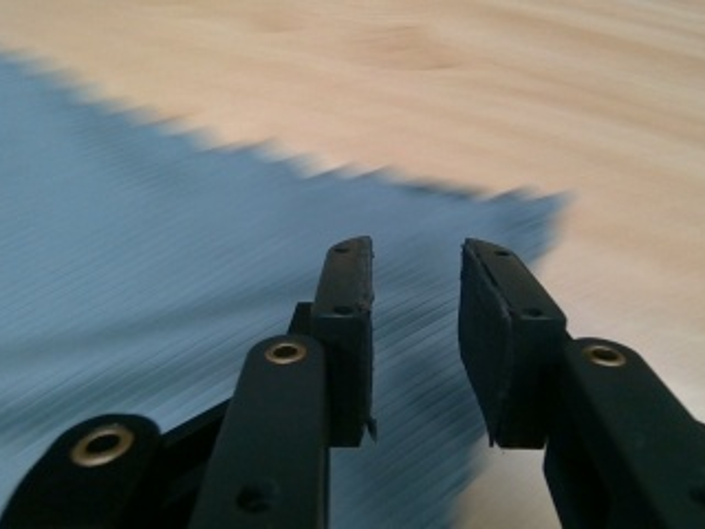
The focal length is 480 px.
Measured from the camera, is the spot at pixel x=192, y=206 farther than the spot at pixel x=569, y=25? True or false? false
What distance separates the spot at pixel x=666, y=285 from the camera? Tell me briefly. 0.130 m, roughly.
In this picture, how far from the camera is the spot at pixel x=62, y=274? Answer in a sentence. That's 0.143 m.
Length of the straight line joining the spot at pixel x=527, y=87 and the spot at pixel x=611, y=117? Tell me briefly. Roughly 0.031 m in a straight line.
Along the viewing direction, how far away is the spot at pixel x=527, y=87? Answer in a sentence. The camera is 0.169 m from the spot at pixel x=527, y=87.
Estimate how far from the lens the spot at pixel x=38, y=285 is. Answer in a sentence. Its depth is about 0.142 m.
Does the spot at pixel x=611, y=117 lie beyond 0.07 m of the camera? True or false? true
